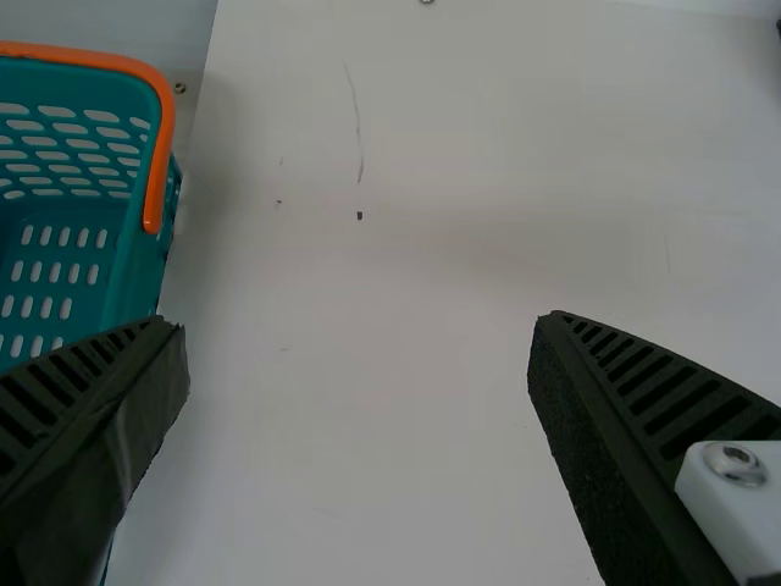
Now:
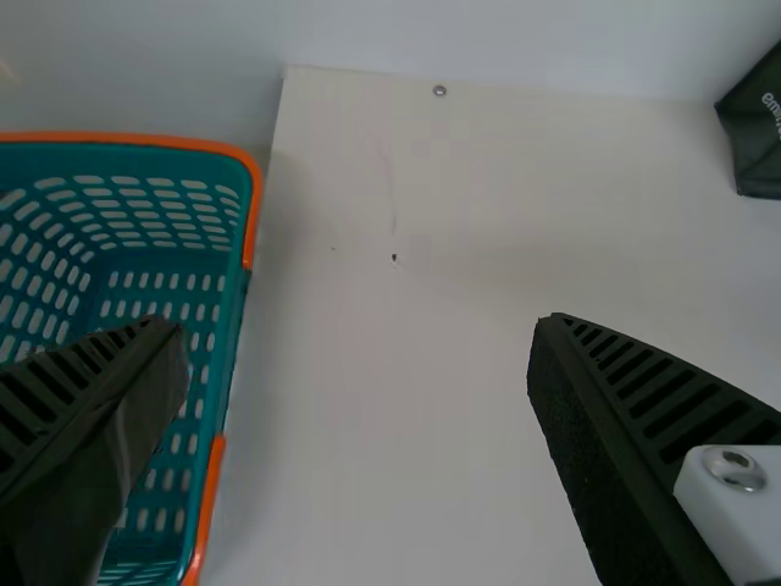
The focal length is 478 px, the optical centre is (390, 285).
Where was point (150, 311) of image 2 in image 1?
[73, 275]
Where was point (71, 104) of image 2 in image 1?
out of view
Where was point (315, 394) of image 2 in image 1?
[251, 393]
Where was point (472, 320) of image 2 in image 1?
[457, 297]
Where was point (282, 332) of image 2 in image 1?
[211, 311]
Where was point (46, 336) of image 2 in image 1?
out of view
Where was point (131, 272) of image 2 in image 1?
[48, 227]
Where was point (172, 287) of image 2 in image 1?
[99, 246]
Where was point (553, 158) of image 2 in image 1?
[567, 88]
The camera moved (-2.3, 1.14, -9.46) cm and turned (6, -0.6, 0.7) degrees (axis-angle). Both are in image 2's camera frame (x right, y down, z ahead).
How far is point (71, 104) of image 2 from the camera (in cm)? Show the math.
Same point in image 1: out of view, so can't triangulate
Depth: about 57.5 cm
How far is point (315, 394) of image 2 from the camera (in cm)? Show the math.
Same point in image 1: (251, 393)
Lens distortion: small
Without the rotation = (251, 393) rotated by (-6, 0.6, -0.7) degrees = (254, 448)
Shift in x = 254 - 315 = -61 px
Pixels from centre = 254 - 390 = -136 px
Depth = (focal length * move right - pixels from centre * move ahead) / shift = (478 * (-2.3) - (-136) * (-9.46)) / (-61) = (-1099.4 - 1286.56) / (-61) = -2385.96 / (-61) = 39.1 cm
